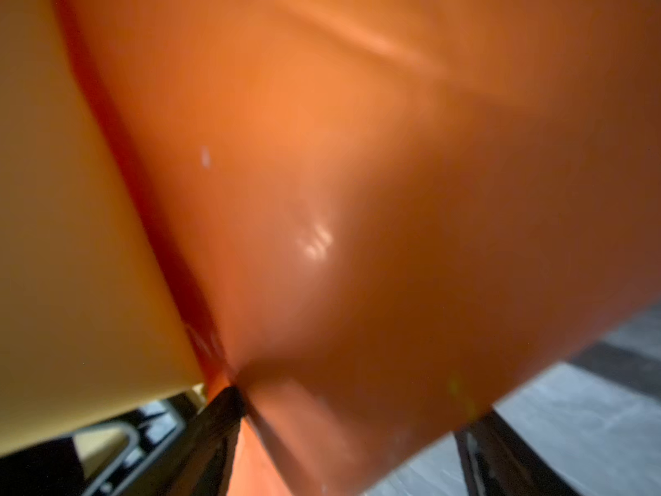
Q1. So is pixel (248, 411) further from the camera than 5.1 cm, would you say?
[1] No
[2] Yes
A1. [2]

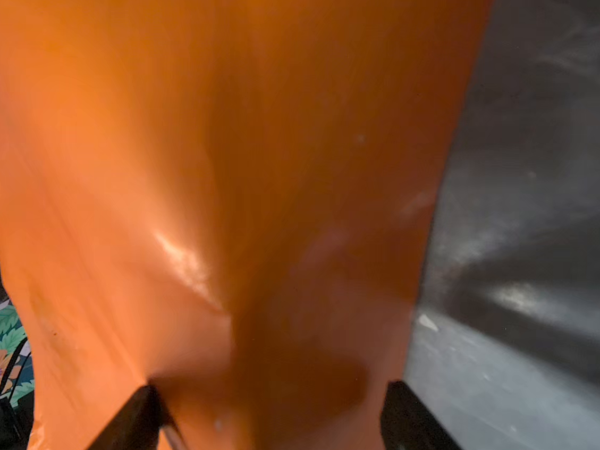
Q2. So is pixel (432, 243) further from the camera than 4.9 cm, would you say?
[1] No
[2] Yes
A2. [2]

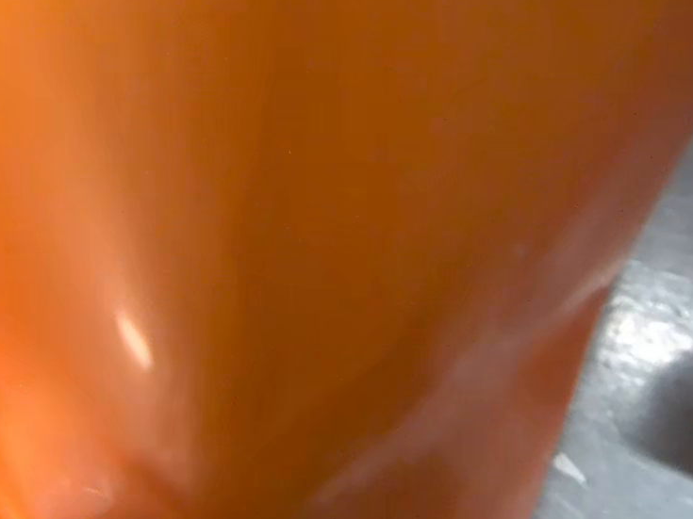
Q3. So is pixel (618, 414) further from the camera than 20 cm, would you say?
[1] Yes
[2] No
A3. [2]

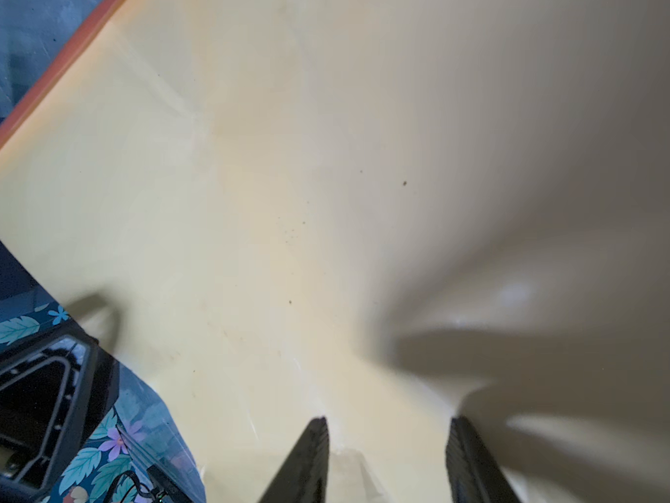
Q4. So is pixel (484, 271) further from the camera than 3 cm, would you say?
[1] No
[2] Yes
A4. [2]

